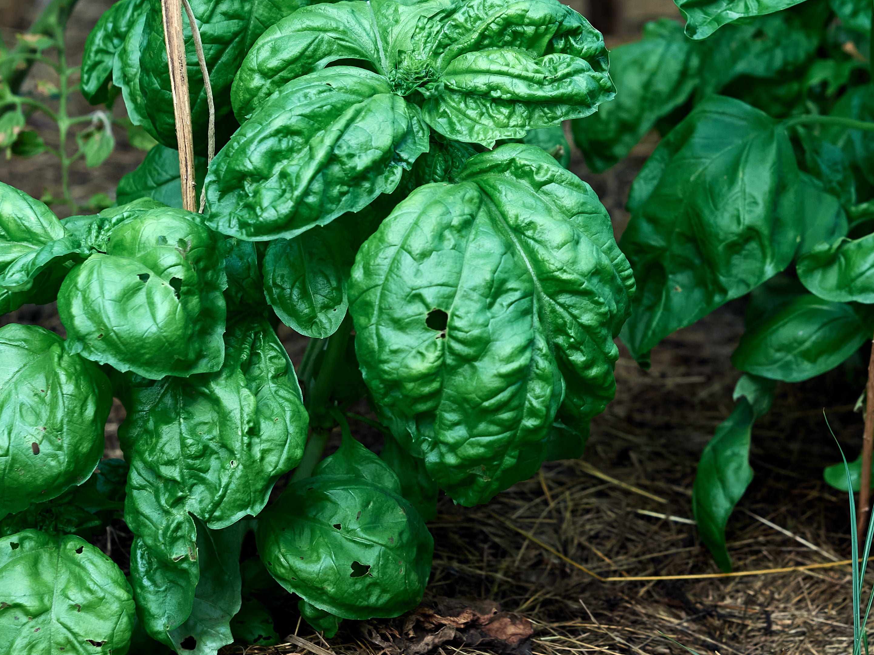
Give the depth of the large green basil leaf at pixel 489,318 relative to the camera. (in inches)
23.5 in
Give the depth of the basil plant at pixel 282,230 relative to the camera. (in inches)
23.5 in
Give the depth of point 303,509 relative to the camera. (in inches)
25.8 in
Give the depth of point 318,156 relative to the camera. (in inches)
23.4 in
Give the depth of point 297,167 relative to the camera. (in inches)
23.5 in
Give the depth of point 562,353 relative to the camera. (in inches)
24.0 in
